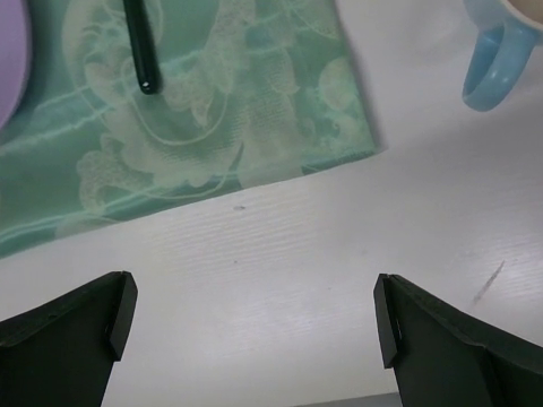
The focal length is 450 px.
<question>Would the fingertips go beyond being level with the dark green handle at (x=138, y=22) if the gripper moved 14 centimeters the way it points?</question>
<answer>No.</answer>
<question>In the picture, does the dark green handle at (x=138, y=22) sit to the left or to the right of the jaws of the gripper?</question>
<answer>left</answer>
